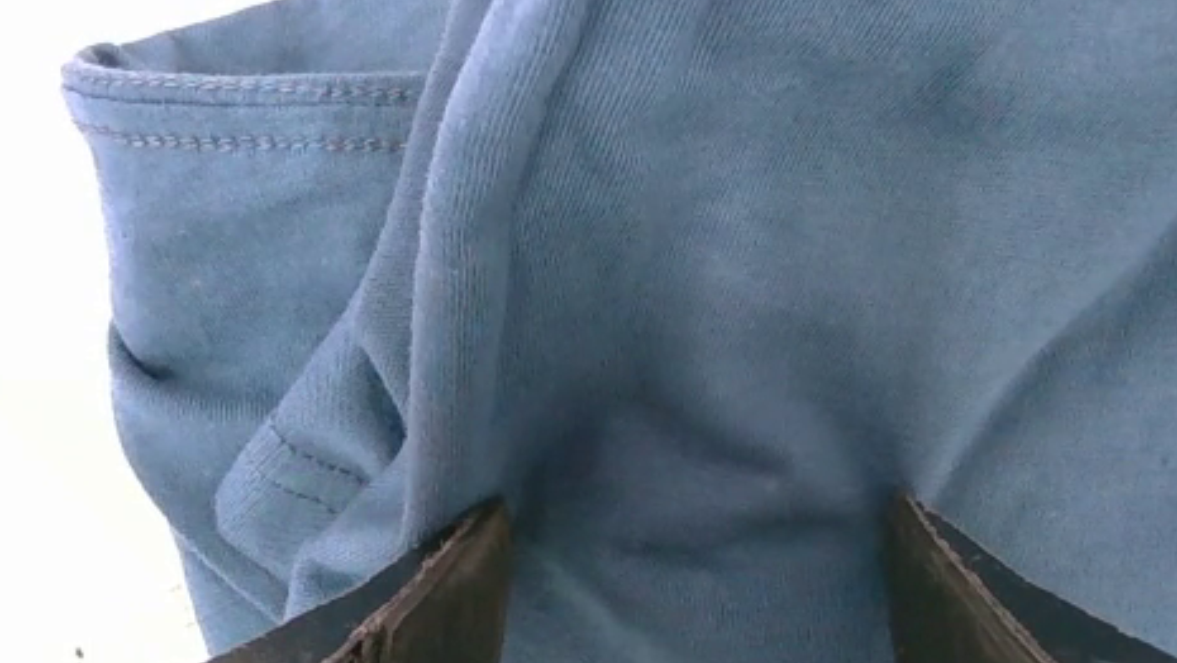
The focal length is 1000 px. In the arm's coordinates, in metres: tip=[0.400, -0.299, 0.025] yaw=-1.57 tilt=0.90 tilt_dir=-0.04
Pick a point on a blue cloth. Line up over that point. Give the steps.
Blue cloth: pixel (1013, 158)
Going straight down, the gripper lands at: (694, 527)
Offset right in the picture: about 0.042 m
Offset up in the picture: about 0.050 m
Picture right, in the arm's axes = (cos(yaw), sin(yaw)) = (cos(-1.57), sin(-1.57)) = (0.001, -1.000)
Picture up, in the arm's axes = (-sin(yaw), cos(yaw)) = (1.000, 0.001)
Move = offset right * picture right + offset up * picture up = 0.042 * (0.001, -1.000) + 0.050 * (1.000, 0.001) = (0.050, -0.042) m
Goal = tip + move = (0.400, -0.299) + (0.050, -0.042) = (0.450, -0.341) m
Distance to move = sqrt(0.050^2 + (-0.042)^2) = 0.065 m
Lined up already (within 0.02 m)? 0.065 >= 0.02, so no
